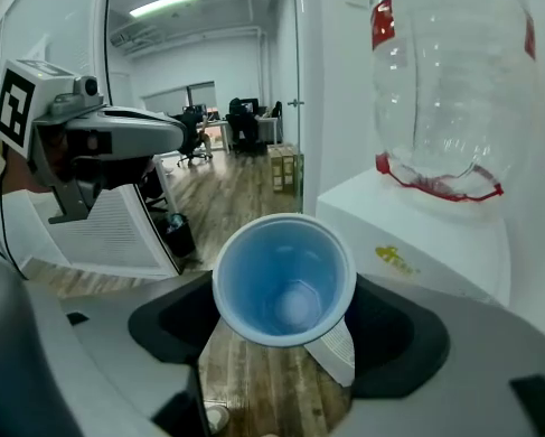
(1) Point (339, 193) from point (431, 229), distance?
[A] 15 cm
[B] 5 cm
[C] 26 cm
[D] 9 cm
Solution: [A]
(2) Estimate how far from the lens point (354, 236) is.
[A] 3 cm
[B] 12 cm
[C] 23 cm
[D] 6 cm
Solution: [C]
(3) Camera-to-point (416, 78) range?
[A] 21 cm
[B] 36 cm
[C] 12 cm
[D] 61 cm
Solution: [C]
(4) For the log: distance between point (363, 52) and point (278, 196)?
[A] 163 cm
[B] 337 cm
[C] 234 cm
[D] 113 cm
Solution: [A]
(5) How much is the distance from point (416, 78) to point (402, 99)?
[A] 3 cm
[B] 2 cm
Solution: [A]
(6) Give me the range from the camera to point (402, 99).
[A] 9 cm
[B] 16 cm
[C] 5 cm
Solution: [B]
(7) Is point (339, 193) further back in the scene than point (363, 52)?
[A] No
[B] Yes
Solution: [A]
